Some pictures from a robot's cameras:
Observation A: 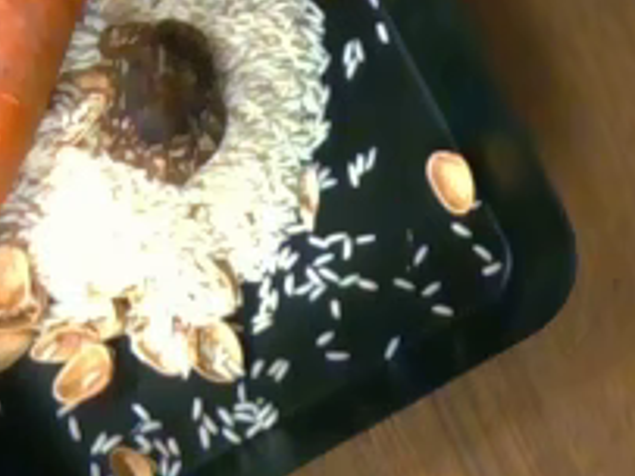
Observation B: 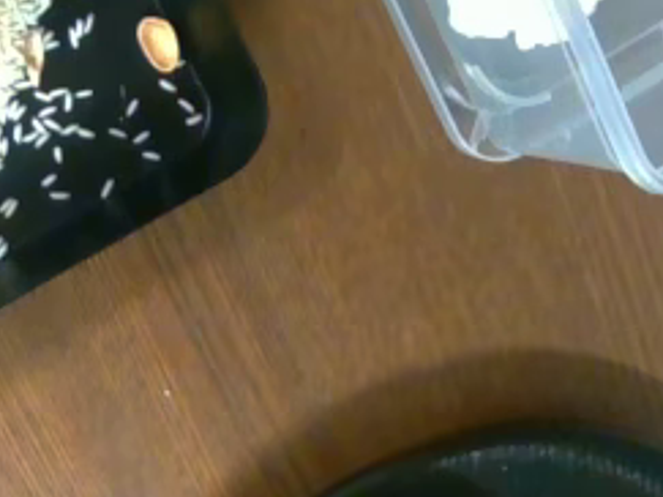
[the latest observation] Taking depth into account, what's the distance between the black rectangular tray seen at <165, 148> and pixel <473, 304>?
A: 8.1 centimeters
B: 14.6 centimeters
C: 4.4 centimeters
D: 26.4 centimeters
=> B
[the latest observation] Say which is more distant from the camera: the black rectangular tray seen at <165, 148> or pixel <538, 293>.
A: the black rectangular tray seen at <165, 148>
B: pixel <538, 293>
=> B
